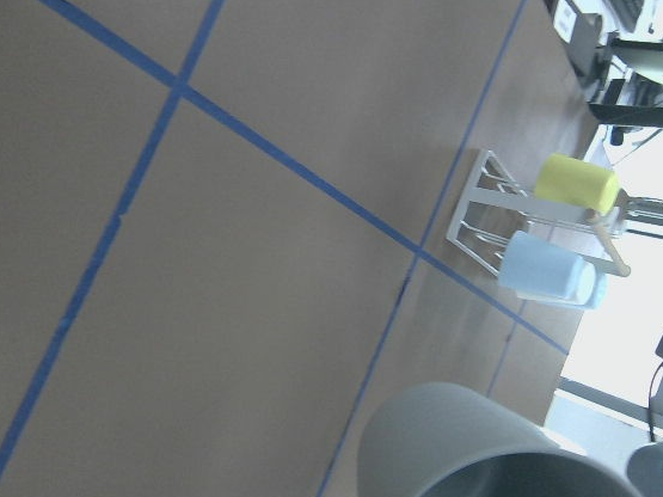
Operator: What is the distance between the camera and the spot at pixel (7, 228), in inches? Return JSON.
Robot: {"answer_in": 13.4}
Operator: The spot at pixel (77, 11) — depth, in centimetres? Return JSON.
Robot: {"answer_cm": 34.1}
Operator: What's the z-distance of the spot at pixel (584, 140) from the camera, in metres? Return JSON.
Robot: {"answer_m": 1.044}
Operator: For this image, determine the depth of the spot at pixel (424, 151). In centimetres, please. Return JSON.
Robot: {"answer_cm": 65.8}
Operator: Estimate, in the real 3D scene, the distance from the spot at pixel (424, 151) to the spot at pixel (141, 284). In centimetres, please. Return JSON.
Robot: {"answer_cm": 37.7}
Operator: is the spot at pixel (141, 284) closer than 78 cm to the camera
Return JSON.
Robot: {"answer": true}
